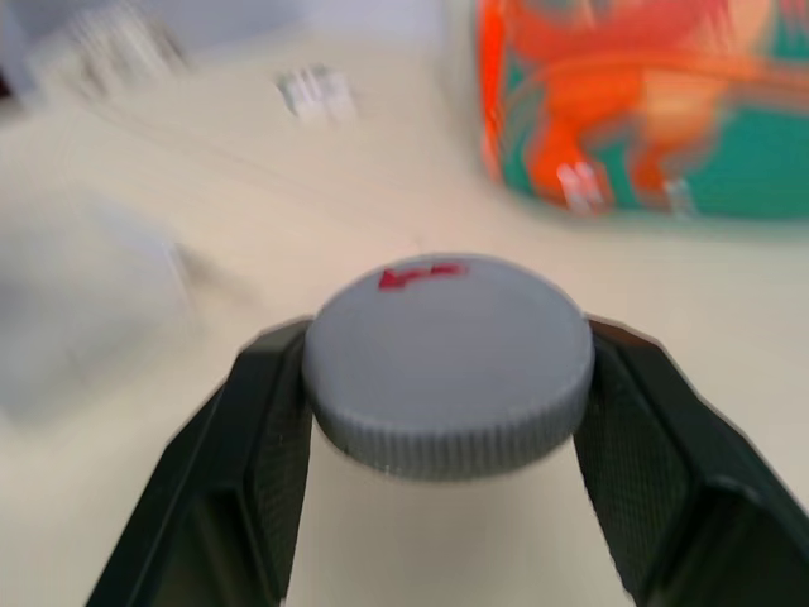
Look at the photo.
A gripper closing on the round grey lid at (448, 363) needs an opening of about 4.4 cm.
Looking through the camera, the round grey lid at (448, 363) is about 7.6 cm away.
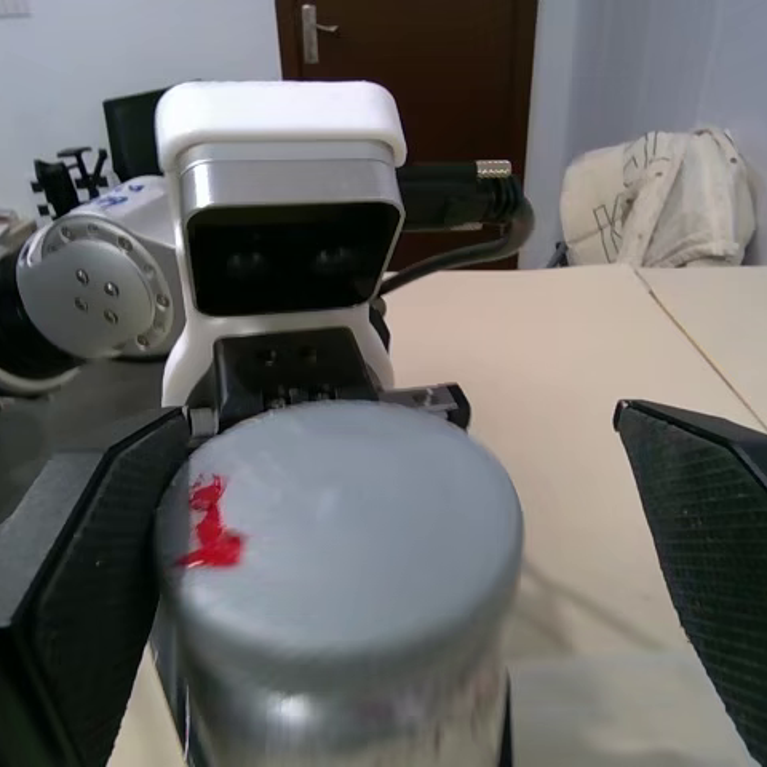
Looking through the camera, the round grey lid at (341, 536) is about 7.3 cm away.
